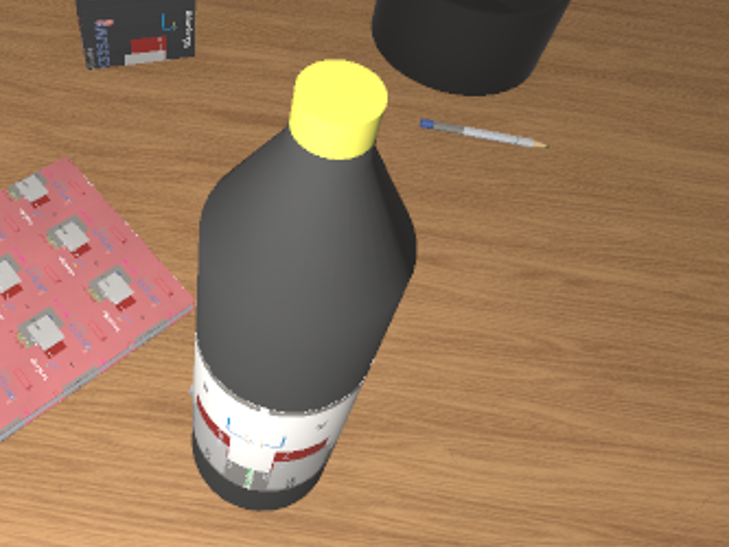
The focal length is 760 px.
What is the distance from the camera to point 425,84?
704mm

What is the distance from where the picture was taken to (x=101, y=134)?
1.982 feet

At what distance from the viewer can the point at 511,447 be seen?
1.746 ft

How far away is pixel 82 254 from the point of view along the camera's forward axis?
529mm

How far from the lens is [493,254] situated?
615 millimetres

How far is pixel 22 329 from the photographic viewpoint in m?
0.49

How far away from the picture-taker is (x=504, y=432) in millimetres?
537

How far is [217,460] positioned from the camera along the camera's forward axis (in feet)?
1.40

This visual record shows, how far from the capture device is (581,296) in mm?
610
